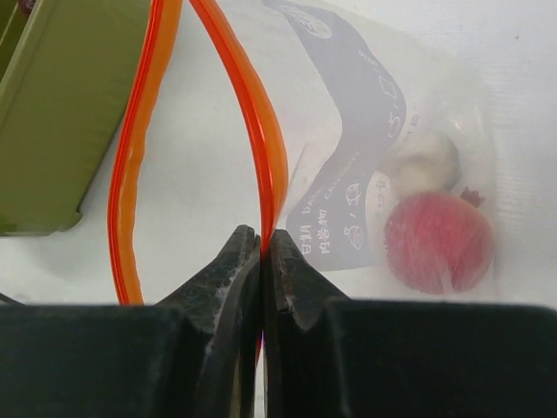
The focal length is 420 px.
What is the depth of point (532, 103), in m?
0.321
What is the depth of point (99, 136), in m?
0.498
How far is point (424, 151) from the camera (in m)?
0.339
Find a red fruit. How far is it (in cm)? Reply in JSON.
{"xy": [440, 245], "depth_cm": 31.9}
